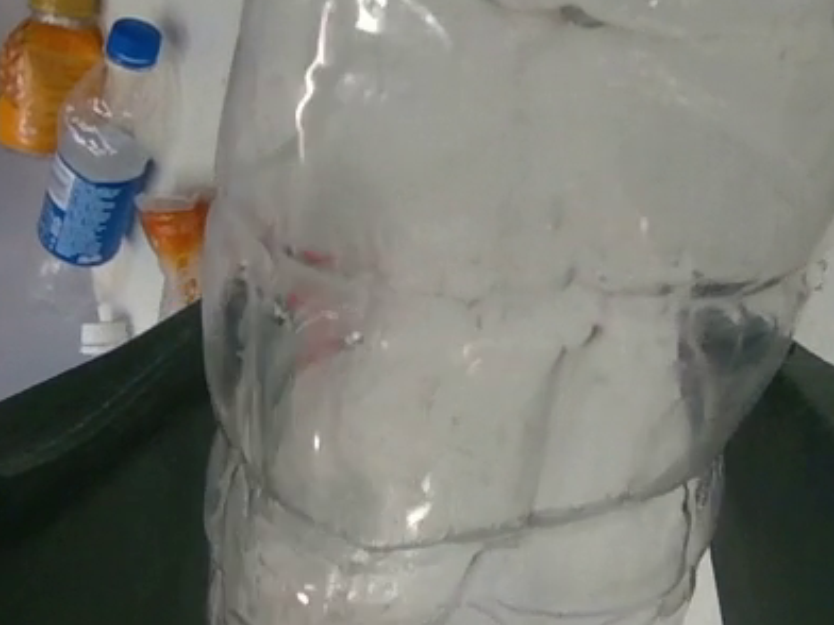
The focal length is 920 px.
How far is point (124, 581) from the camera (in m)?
0.087
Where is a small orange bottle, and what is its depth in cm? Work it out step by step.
Pixel: (49, 56)
Edge pixels: (3, 45), (78, 81)
Apparent size = √((78 - 3)² + (81 - 45)²) = 83 px
Actual size ≈ 5.2 cm
Distance = focal length · actual size / apparent size = 920 · 5.2 / 83 = 57.6 cm
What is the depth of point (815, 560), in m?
0.080
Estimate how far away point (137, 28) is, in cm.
55.9
